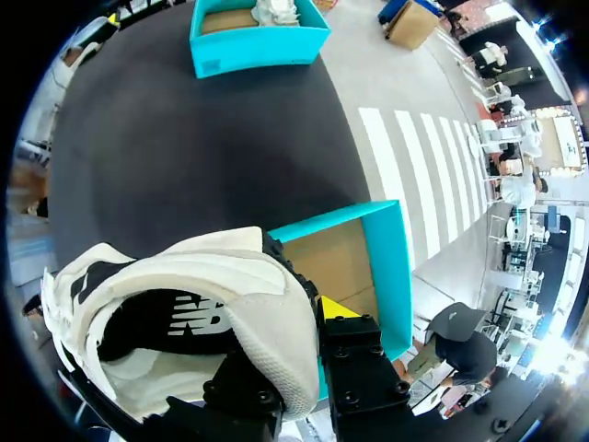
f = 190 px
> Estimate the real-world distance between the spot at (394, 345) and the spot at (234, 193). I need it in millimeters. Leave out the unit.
518
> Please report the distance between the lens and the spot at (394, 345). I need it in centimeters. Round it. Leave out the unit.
39
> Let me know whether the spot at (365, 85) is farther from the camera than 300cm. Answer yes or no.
no
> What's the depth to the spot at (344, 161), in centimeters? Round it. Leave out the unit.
43
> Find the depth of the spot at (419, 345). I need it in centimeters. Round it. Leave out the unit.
139
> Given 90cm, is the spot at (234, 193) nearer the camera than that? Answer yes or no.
yes
